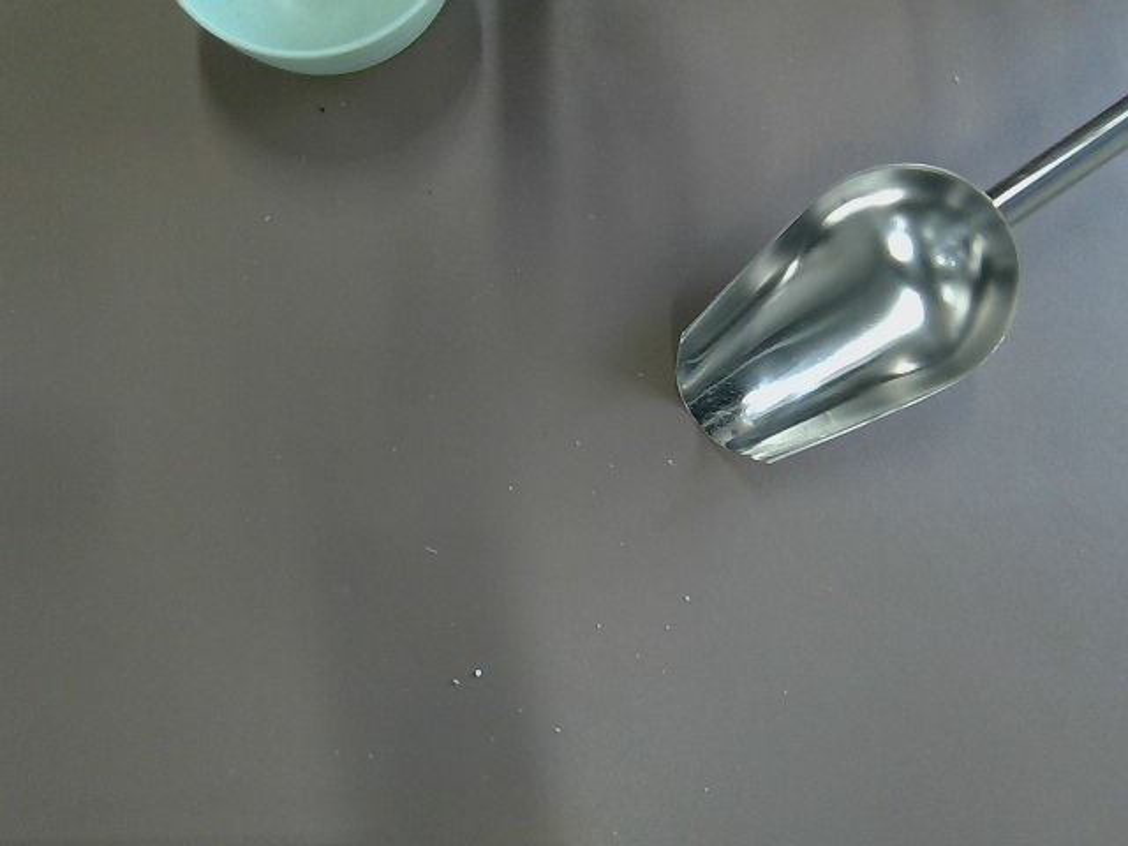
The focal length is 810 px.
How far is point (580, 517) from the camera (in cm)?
37.8
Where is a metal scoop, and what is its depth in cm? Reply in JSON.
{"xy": [883, 295], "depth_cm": 35.6}
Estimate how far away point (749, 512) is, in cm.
37.7
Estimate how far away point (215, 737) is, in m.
0.376
